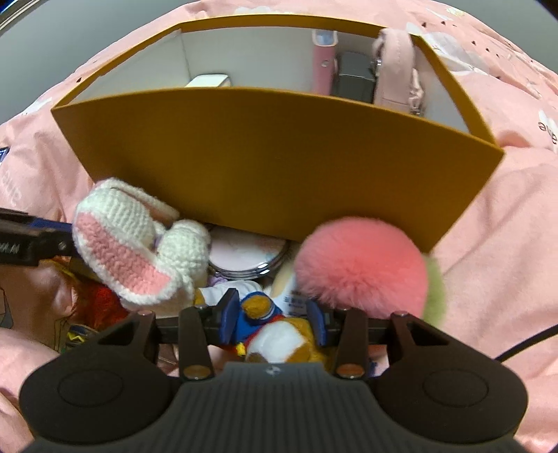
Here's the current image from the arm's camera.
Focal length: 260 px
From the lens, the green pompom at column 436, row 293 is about 4.9 inches away.
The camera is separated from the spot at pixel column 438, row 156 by 3.8 inches.
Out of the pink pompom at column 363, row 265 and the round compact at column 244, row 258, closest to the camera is the pink pompom.
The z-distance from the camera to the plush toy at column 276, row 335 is 4.1 inches.
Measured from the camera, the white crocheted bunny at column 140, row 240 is 5.3 inches away.
